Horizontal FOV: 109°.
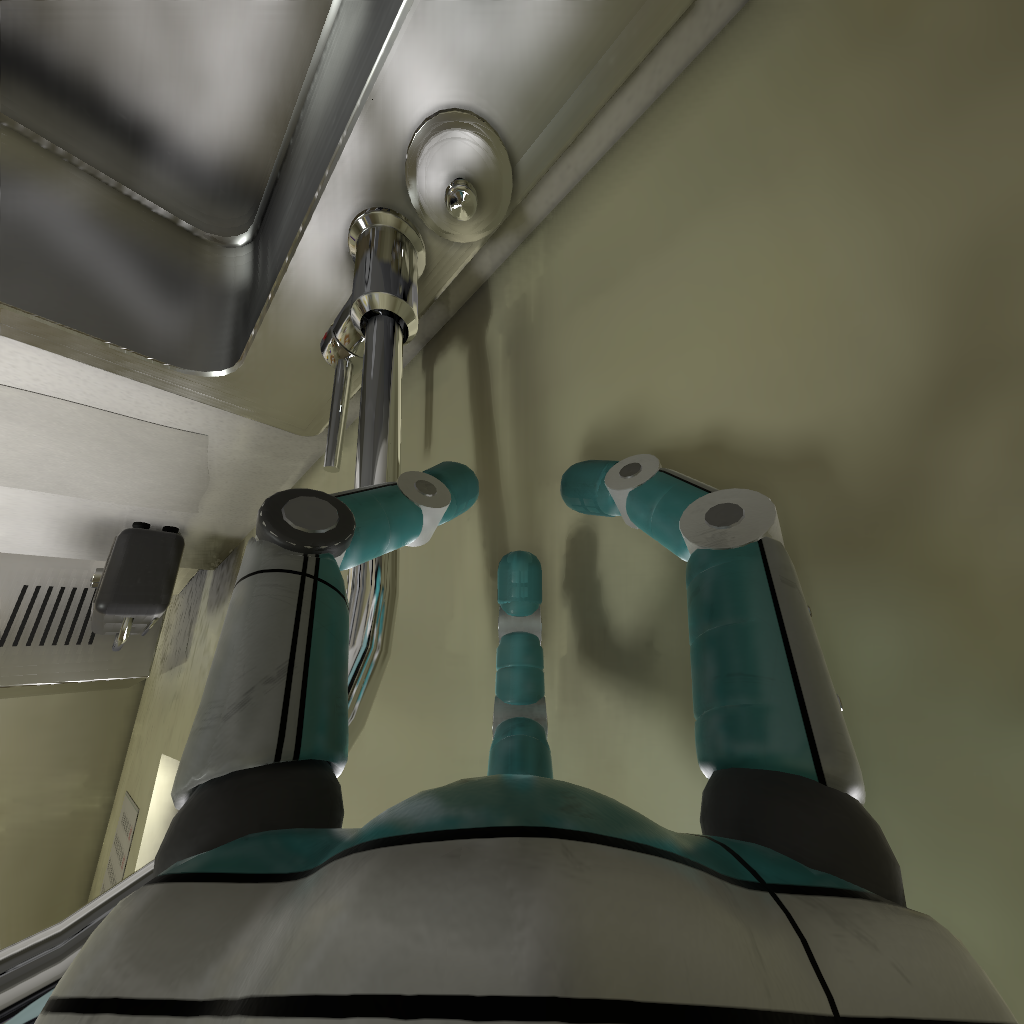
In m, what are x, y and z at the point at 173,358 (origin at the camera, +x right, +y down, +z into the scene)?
(-0.321, -0.146, 0.343)

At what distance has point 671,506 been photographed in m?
0.085

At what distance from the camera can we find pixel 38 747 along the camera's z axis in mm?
1163

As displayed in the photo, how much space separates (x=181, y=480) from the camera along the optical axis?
20.20 inches

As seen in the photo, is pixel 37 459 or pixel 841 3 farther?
pixel 37 459

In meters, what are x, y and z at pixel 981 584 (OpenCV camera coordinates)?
(0.121, 0.019, 0.093)

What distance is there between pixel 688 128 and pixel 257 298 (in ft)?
1.151

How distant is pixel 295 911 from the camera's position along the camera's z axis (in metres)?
0.025

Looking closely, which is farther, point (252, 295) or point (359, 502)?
point (252, 295)

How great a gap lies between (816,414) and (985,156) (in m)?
0.085

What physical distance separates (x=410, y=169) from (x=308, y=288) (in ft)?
0.402

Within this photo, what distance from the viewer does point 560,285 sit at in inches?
9.14

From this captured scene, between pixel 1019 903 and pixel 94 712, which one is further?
pixel 94 712

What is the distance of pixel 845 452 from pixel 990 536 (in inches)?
1.51

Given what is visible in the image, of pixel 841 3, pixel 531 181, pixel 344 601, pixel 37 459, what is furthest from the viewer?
pixel 37 459

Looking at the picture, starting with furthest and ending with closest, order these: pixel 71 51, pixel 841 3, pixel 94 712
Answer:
1. pixel 94 712
2. pixel 71 51
3. pixel 841 3

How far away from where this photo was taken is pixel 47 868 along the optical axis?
1103 millimetres

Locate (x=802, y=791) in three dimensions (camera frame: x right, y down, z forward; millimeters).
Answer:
(33, 32, 41)

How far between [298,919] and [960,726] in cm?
14.5

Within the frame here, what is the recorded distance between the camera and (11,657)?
26.81 inches

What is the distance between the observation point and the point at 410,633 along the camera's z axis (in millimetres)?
261

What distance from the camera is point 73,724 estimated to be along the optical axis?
1227 mm

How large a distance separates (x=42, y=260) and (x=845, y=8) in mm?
542
